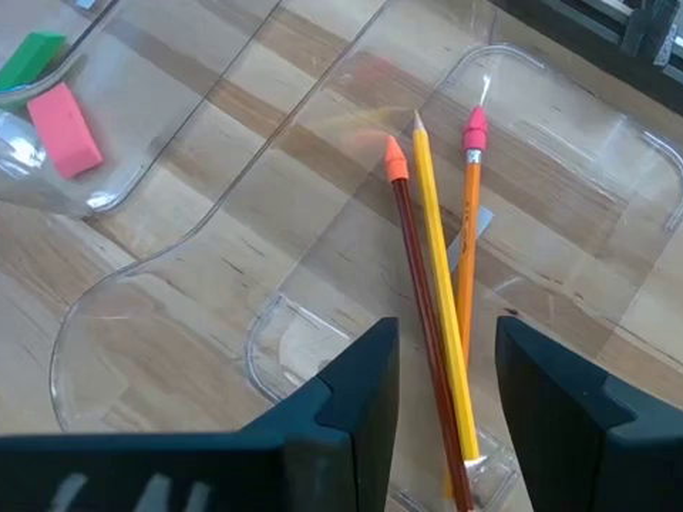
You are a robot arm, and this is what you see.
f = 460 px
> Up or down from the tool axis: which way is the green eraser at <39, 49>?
up
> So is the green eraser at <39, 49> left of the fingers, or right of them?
left
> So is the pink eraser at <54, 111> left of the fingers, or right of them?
left
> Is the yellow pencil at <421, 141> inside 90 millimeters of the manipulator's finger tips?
no
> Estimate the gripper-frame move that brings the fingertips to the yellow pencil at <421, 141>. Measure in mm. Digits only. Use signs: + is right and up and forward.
(-4, 28, 152)
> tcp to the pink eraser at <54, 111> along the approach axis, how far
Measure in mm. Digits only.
162
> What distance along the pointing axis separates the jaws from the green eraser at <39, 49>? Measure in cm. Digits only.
17.7
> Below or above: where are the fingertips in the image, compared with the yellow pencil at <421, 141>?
below
